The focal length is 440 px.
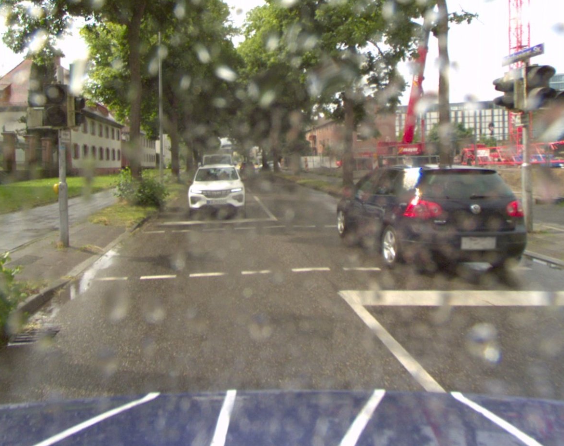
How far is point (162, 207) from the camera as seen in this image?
48.1 feet

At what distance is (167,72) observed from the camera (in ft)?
74.8

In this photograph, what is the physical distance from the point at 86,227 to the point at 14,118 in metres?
37.9

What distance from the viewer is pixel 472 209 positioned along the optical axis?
4.98 meters

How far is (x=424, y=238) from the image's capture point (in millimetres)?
5348

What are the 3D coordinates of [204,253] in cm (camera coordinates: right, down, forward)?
(-151, 55, 823)

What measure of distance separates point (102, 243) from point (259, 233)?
3.48 meters

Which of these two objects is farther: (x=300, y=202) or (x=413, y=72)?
(x=413, y=72)

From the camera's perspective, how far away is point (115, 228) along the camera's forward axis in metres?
10.7

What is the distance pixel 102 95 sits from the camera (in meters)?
22.6

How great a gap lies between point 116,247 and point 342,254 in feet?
14.9

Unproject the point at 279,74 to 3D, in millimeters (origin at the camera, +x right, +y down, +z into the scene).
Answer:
(-316, -10188, 29256)

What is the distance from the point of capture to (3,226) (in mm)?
10522

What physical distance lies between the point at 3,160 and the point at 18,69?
16085 mm

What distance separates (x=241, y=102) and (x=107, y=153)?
19.8 metres

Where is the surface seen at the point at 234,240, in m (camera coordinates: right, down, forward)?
(-1.09, 0.35, 9.46)

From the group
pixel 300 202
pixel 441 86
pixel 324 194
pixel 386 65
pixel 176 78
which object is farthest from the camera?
pixel 176 78

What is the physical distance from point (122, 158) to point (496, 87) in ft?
201

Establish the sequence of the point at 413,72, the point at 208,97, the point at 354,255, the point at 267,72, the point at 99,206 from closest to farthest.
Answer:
the point at 354,255 < the point at 99,206 < the point at 267,72 < the point at 208,97 < the point at 413,72

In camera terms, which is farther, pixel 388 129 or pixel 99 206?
pixel 388 129

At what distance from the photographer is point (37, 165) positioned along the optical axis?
109ft

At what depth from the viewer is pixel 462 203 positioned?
5020 mm

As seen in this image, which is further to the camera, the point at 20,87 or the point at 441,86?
the point at 20,87
